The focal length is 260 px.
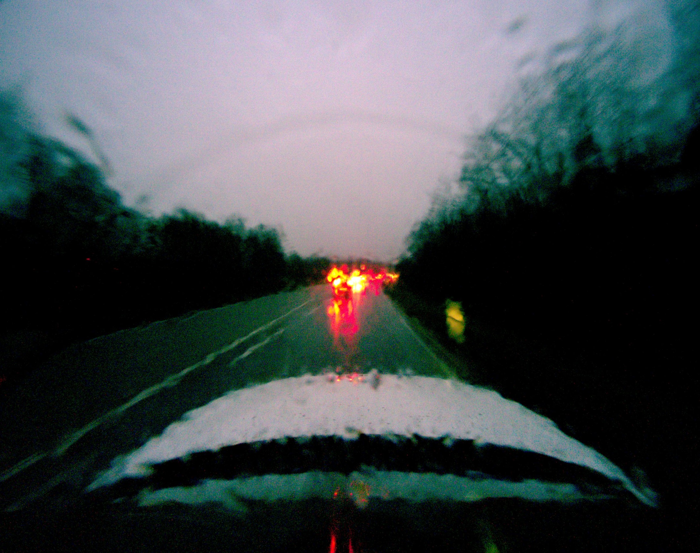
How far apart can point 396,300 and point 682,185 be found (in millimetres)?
14766

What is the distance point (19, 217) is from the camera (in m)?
12.8

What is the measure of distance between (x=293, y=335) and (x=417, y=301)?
33.7 ft

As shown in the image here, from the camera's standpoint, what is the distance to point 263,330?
7966 mm

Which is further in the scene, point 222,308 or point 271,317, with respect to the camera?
point 222,308

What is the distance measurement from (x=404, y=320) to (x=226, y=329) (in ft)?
18.7

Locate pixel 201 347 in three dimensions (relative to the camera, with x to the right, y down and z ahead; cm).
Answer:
(-337, 157, 576)

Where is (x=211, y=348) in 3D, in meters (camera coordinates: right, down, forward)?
(-3.14, 1.59, 5.73)

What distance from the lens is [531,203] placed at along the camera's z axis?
1089 centimetres

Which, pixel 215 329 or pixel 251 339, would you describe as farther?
pixel 215 329

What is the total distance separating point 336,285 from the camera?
68.8 ft

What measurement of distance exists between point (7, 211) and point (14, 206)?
0.65m

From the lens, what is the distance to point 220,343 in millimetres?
6215

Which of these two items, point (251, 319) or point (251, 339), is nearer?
point (251, 339)

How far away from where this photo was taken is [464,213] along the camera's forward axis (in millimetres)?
22008

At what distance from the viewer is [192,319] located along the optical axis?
9.53 meters

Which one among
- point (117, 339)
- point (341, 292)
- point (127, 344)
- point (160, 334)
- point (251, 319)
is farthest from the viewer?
point (341, 292)

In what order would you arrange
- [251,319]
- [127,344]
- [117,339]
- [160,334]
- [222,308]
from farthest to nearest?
[222,308]
[251,319]
[160,334]
[117,339]
[127,344]

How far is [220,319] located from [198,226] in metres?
16.5

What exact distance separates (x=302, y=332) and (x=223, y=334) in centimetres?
214

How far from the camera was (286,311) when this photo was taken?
11.5m

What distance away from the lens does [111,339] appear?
6.52 metres

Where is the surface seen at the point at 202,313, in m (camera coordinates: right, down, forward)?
(-6.49, 1.62, 11.15)
